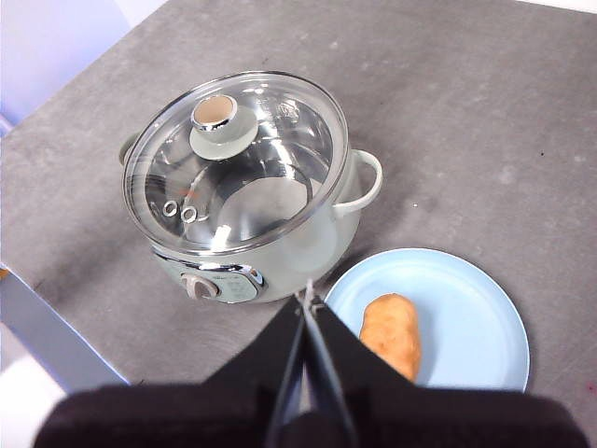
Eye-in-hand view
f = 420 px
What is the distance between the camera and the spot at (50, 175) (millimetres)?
About 684 millimetres
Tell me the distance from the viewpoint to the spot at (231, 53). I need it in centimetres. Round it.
About 76 centimetres
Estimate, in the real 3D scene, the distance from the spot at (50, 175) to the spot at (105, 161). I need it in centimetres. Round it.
About 10 centimetres
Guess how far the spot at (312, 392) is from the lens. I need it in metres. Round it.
About 0.11 metres
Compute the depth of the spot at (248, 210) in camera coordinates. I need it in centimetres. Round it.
About 54 centimetres
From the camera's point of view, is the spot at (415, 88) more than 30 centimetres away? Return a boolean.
True
